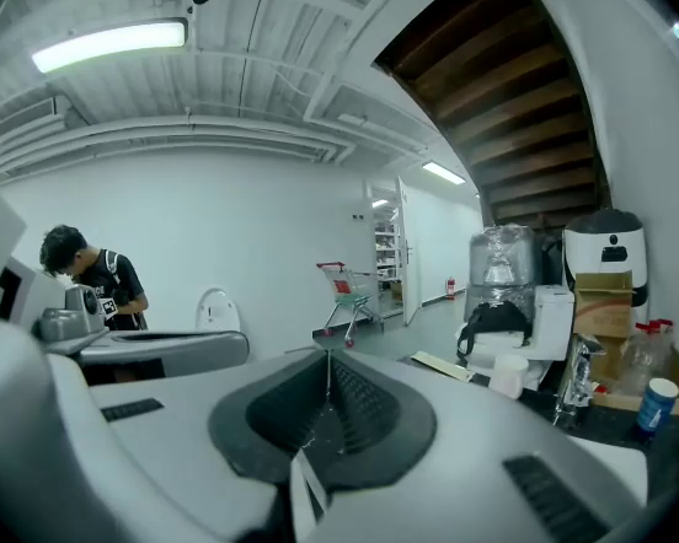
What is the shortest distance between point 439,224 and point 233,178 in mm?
3599

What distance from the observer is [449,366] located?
492mm

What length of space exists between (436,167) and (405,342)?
2.485 meters

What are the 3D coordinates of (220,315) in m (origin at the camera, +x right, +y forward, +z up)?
(-1.147, 1.603, -0.440)

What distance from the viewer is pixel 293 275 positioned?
2028 mm

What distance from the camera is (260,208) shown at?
183.1 cm

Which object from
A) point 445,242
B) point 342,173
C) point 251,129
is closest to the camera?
point 251,129

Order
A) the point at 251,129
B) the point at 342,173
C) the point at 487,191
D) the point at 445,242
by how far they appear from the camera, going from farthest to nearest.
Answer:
the point at 445,242 > the point at 342,173 > the point at 487,191 > the point at 251,129

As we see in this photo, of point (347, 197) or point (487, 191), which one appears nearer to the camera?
point (487, 191)

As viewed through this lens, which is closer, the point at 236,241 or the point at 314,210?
the point at 236,241

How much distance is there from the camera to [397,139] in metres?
1.886

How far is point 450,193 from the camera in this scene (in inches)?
145.91

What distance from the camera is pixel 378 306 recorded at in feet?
8.581

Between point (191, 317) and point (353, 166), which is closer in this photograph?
point (191, 317)

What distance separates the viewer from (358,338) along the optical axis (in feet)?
6.912

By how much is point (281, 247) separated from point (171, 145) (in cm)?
162.1

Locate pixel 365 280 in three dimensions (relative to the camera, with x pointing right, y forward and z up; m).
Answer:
(0.355, 2.485, -0.125)

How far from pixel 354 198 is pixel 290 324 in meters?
1.826

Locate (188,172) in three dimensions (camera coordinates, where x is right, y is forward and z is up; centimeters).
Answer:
(-155.3, 143.0, 100.7)

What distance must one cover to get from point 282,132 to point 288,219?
0.924 meters

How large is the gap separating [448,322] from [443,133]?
224.5 centimetres

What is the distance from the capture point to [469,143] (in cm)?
130.6

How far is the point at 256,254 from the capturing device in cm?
182.9
